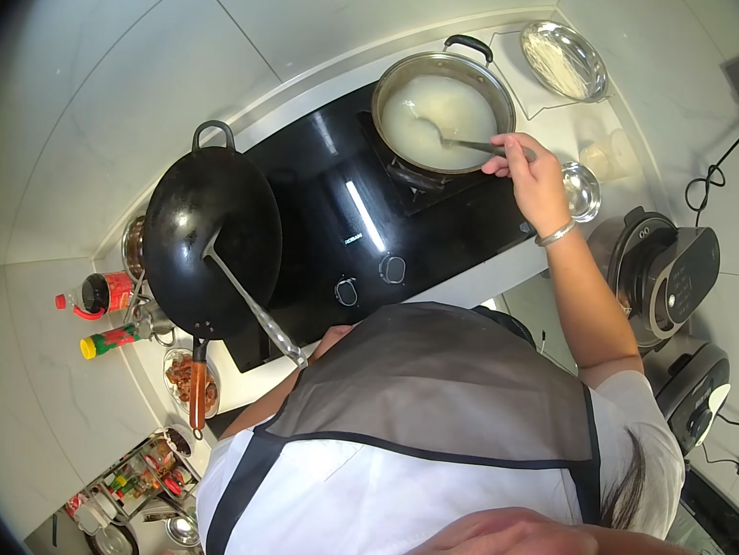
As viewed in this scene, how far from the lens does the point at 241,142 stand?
586 mm

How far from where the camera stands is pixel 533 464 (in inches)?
6.42

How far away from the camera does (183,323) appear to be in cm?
47.0

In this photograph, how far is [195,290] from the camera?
467 millimetres

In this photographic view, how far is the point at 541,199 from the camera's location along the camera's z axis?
27.1 centimetres

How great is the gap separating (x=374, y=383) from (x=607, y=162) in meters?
0.681

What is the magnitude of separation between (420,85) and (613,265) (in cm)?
46.3

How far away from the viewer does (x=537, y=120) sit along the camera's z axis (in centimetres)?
50.5

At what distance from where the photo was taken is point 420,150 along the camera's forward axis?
44.2 centimetres

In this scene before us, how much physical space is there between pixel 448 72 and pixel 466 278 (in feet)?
1.279

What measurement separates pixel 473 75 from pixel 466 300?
0.405 metres

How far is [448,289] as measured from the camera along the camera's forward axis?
0.547 m

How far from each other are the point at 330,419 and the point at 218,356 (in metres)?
0.537

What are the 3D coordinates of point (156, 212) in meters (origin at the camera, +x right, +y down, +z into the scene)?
(-0.430, -0.129, 0.472)

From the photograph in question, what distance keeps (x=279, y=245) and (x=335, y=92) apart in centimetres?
37.4

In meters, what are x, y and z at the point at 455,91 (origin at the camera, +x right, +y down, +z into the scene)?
(0.143, -0.320, 0.422)

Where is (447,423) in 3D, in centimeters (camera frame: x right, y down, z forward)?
(5.9, 11.3, 20.4)

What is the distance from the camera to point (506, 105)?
14.41 inches
